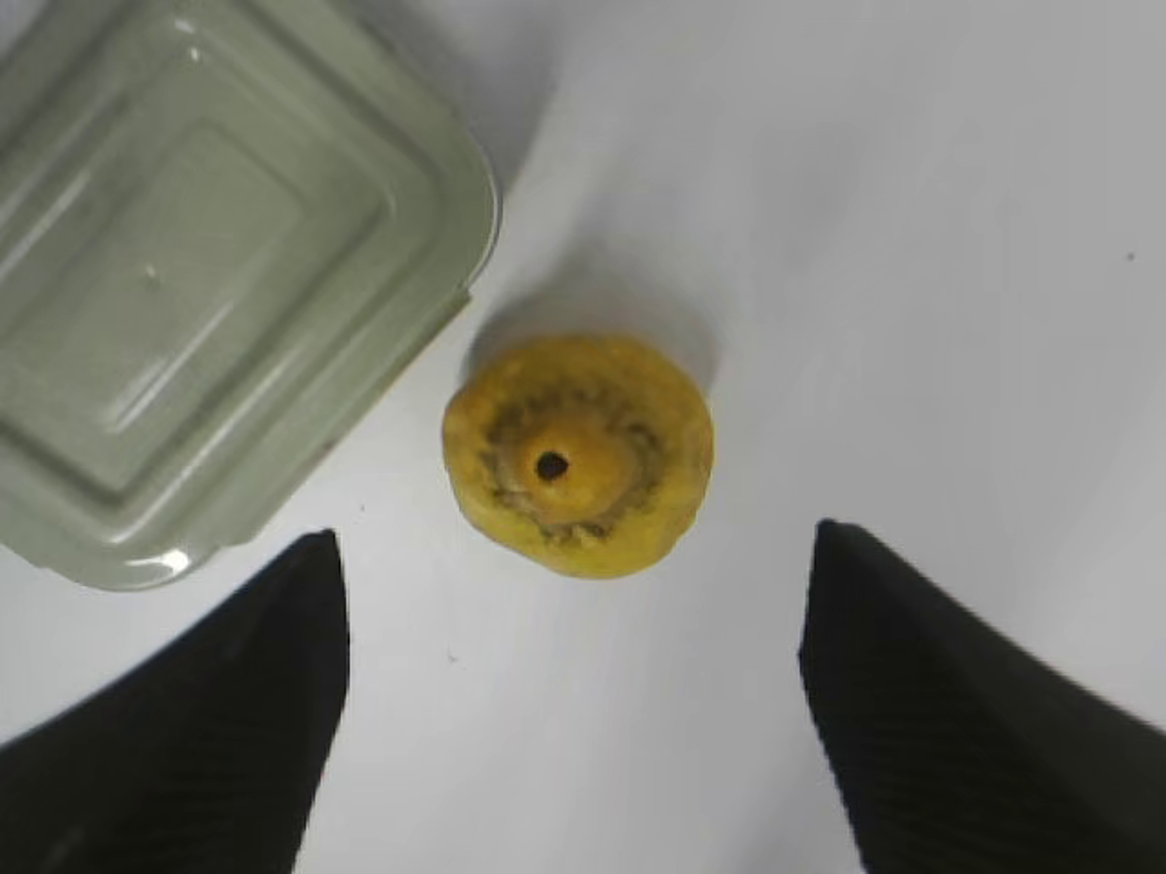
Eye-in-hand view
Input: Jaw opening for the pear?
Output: 2.8 inches.
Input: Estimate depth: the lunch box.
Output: 7.9 inches.
